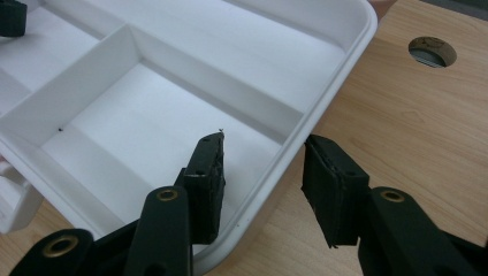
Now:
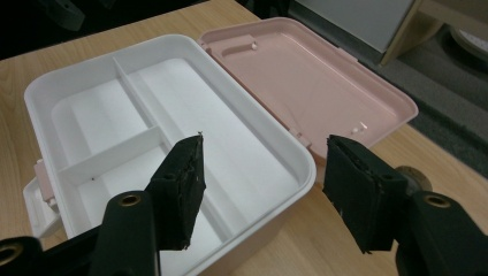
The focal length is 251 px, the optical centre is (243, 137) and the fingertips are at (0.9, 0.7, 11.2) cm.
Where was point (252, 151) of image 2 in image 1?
[269, 33]
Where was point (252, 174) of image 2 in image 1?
[281, 58]
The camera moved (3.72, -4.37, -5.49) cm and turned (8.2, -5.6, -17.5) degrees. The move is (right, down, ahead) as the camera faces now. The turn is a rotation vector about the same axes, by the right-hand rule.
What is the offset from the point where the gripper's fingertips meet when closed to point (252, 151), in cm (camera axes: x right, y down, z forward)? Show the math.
Same point in image 1: (269, 33)
Lens distortion: small
With the camera's turn undone = (269, 33) rotated by (-8.2, 5.6, 17.5) degrees = (316, 87)
Disparity in x = 316 - 252 = 64 px
Pixels from centre = 316 - 243 = 73 px
Depth = (focal length * move right - pixels from centre * move ahead) / disparity = (251 * 3.72 - 73 * (-5.49)) / 64 = (933.72 - (-400.77)) / 64 = 1334.49 / 64 = 20.9 cm
Right of the camera = (x - centre x) * depth / focal length = (252 - 243) * 20.9 / 251 = 0.7 cm
Down from the camera = (y - centre y) * depth / focal length = (151 - 137) * 20.9 / 251 = 1.2 cm
From the fingertips = (right, down, depth) - fingertips = (0.7, 1.2, 20.9) - (0.9, 0.7, 11.2) = (-0.2, 0.5, 9.7) cm
Between the fingers? no
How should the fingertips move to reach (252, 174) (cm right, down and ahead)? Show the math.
Same point in image 1: (281, 58)
Lens distortion: small
With the camera's turn undone = (281, 58) rotated by (-8.2, 5.6, 17.5) degrees = (321, 113)
Disparity in x = 321 - 252 = 69 px
Pixels from centre = 321 - 243 = 78 px
Depth = (focal length * move right - pixels from centre * move ahead) / disparity = (251 * 3.72 - 78 * (-5.49)) / 69 = (933.72 - (-428.22)) / 69 = 1361.94 / 69 = 19.7 cm
Right of the camera = (x - centre x) * depth / focal length = (252 - 243) * 19.7 / 251 = 0.7 cm
Down from the camera = (y - centre y) * depth / focal length = (174 - 137) * 19.7 / 251 = 2.9 cm
From the fingertips = (right, down, depth) - fingertips = (0.7, 2.9, 19.7) - (0.9, 0.7, 11.2) = (-0.2, 2.2, 8.5) cm
Between the fingers? no
